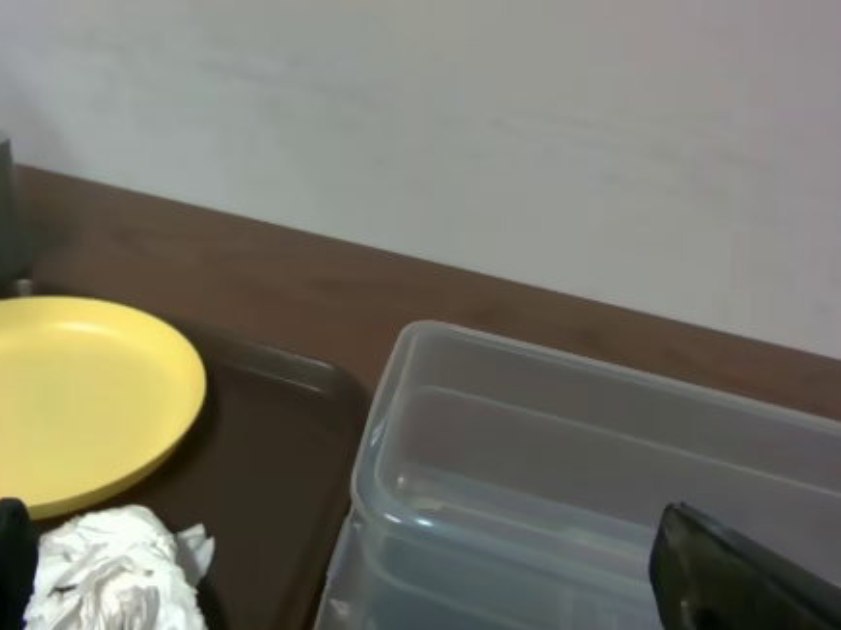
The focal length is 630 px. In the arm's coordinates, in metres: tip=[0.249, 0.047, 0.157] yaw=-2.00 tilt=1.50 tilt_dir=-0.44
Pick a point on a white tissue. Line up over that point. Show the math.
White tissue: at (112, 609)
Going straight down, the gripper lands: below the picture
Gap right in the picture ≈ -0.068 m
Gap up in the picture ≈ 0.082 m
Picture right, in the arm's axes = (cos(yaw), sin(yaw)) = (cos(-2.00), sin(-2.00)) = (-0.416, -0.909)
Picture up, in the arm's axes = (-sin(yaw), cos(yaw)) = (0.909, -0.416)
Move = gap right × picture right + gap up × picture up = -0.068 × (-0.416, -0.909) + 0.082 × (0.909, -0.416) = (0.103, 0.028) m
New position = tip + move = (0.249, 0.047) + (0.103, 0.028) = (0.352, 0.075) m
Distance to move = √(0.103² + 0.028²) = 0.107 m
Already lined up (within 0.02 m)? 0.107 ≥ 0.02, so no
